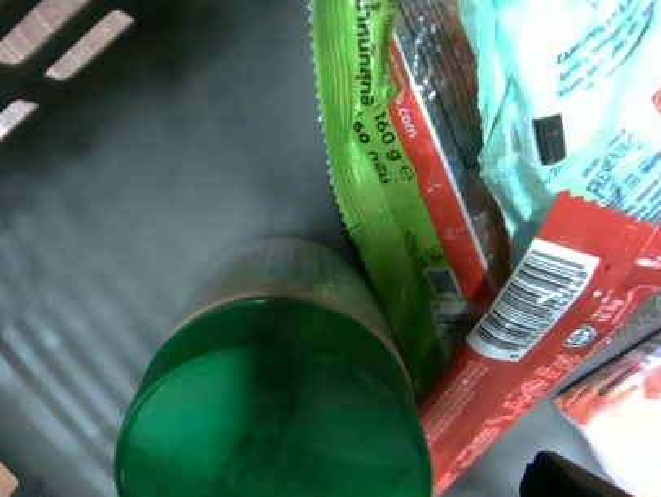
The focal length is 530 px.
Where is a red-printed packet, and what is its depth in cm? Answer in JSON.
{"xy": [603, 259], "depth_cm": 11.2}
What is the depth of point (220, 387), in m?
0.10
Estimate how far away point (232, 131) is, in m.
0.17
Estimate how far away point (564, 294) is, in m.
0.12
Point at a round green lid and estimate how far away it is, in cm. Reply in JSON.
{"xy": [272, 461], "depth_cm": 10.3}
